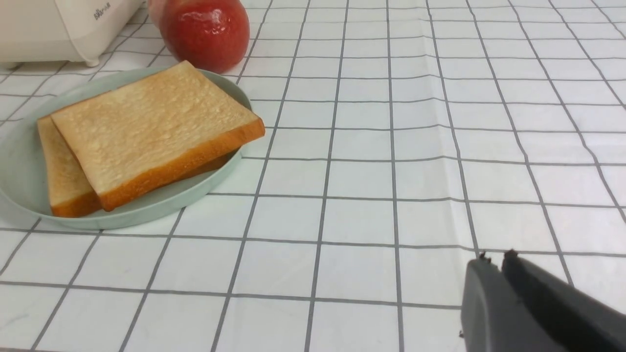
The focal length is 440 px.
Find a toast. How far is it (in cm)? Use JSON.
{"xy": [147, 124], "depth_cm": 31.3}
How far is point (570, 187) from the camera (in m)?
0.291
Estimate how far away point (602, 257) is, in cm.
24.9
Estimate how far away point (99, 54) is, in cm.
44.6
